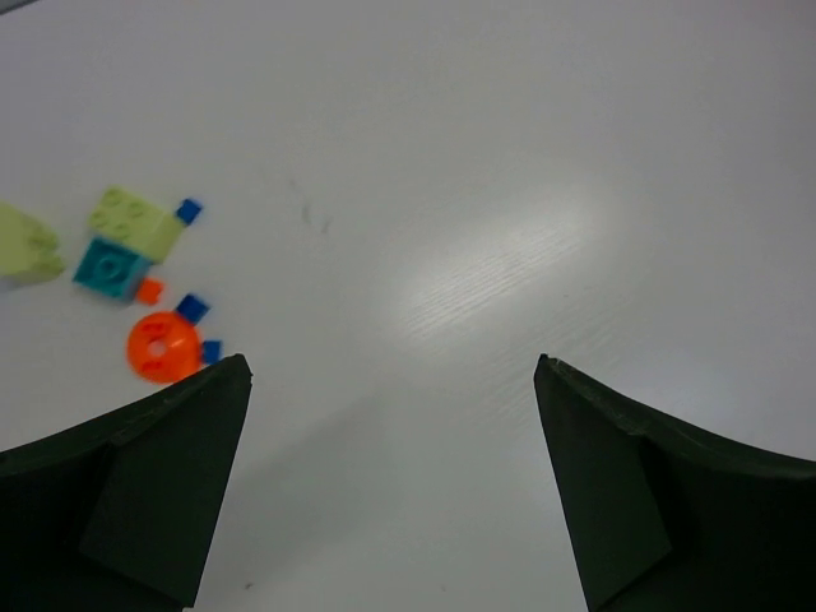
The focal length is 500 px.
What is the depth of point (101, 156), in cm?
33.4
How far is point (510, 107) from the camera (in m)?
0.38
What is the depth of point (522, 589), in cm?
34.1
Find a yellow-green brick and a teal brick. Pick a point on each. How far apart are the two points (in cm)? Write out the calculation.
Yellow-green brick: pixel (134, 222), depth ~ 31.5 cm
Teal brick: pixel (110, 267), depth ~ 31.2 cm
Offset across the image ~ 3.2 cm
Depth offset = 31.5 - 31.2 = 0.3 cm
Total distance = sqrt(offset across the image**2 + depth offset**2) = sqrt(3.2**2 + 0.3**2) = 3.2 cm
